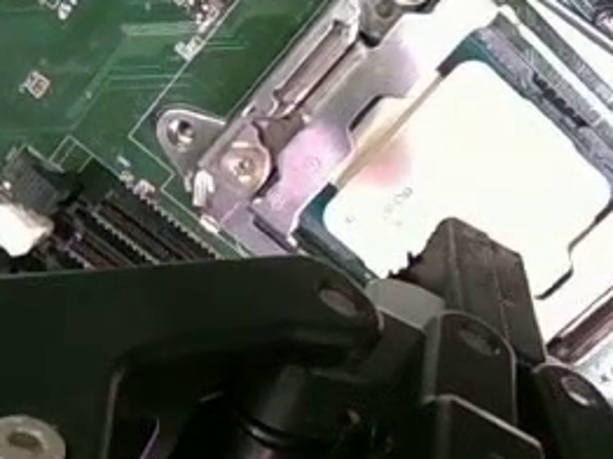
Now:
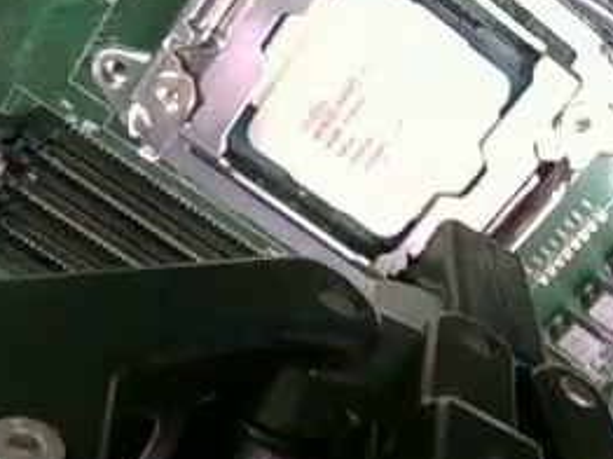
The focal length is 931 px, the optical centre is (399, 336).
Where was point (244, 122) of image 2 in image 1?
[321, 203]
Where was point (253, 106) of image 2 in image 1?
[333, 187]
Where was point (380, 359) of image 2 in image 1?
on the gripper
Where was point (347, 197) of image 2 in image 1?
hidden
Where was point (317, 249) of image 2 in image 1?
hidden
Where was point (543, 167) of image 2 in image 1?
out of view
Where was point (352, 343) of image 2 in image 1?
on the gripper
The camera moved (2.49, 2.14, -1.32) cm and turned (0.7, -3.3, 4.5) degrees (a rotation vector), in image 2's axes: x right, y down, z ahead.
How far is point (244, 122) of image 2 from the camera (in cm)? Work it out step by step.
Same point in image 1: (321, 203)
Lens distortion: small
Corrected for the turn = (321, 203) rotated by (-0.7, 3.3, -4.5) degrees = (365, 219)
Disparity in x = 365 - 244 = 121 px
Pixels from centre = 365 - 399 = -34 px
Depth = (focal length · move right - pixels from centre · move ahead) / disparity = (931 · 2.49 - (-34) · (-1.32)) / 121 = (2318.19 - 44.88) / 121 = 2273.31 / 121 = 18.8 cm
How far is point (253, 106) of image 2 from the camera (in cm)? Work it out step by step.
Same point in image 1: (333, 187)
Lens distortion: small
Corrected for the turn = (333, 187) rotated by (-0.7, 3.3, -4.5) degrees = (376, 203)
Disparity in x = 376 - 253 = 123 px
Pixels from centre = 376 - 399 = -23 px
Depth = (focal length · move right - pixels from centre · move ahead) / disparity = (931 · 2.49 - (-23) · (-1.32)) / 123 = (2318.19 - 30.36) / 123 = 2287.83 / 123 = 18.6 cm
